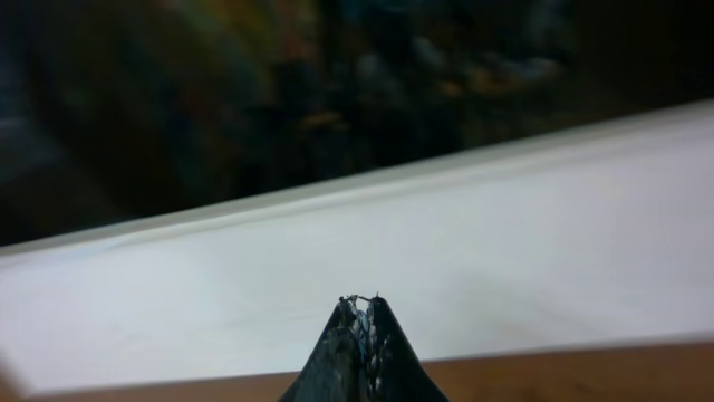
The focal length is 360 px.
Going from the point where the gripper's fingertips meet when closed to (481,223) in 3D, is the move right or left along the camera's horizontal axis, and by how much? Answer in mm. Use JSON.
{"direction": "right", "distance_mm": 186}

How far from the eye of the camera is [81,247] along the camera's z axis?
2.090 ft

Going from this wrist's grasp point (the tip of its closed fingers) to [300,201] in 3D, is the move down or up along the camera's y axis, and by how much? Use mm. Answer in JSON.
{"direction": "up", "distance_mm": 31}

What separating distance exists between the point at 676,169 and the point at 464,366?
1.438ft

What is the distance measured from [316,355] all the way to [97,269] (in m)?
0.754

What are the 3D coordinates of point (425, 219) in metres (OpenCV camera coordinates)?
(0.106, 0.030, 0.534)

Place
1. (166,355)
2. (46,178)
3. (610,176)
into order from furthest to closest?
(166,355), (46,178), (610,176)

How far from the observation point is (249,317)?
67.2cm

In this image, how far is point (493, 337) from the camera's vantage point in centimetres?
62.3

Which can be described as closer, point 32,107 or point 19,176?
point 32,107

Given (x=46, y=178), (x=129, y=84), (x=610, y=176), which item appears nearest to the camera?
(x=610, y=176)

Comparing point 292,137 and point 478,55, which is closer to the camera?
point 478,55

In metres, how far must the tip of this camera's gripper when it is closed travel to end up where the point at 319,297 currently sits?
0.556

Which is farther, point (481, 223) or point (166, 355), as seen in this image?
point (166, 355)

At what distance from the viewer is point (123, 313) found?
0.703 meters

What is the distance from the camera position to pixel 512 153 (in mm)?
480

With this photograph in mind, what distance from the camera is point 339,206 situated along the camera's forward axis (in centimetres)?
54.2

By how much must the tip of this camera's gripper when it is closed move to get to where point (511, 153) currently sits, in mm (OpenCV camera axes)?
(210, -96, 385)

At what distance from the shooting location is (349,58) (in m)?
0.511

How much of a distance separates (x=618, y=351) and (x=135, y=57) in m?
0.900

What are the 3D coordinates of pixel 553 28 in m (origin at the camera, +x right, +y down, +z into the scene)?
(0.255, -0.218, 0.458)

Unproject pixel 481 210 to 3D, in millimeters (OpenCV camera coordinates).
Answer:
(182, 16, 516)

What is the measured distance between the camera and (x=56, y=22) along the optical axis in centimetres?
53.4

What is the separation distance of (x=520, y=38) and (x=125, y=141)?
62.0 centimetres

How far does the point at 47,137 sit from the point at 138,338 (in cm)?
41.6

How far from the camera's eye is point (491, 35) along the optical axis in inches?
18.61

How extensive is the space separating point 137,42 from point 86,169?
24.6 centimetres
